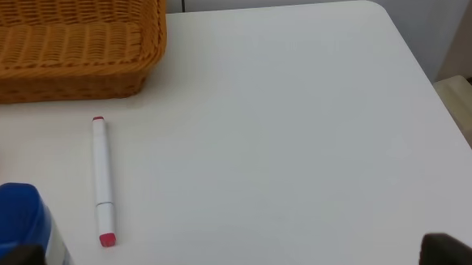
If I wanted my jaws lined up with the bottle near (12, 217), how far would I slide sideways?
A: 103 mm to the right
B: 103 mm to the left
B
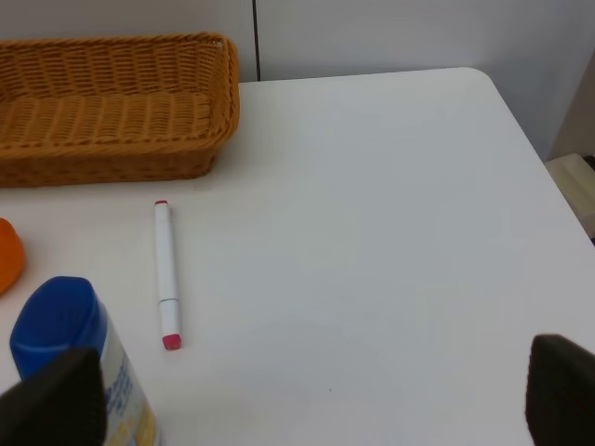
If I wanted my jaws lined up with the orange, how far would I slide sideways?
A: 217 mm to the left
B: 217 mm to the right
A
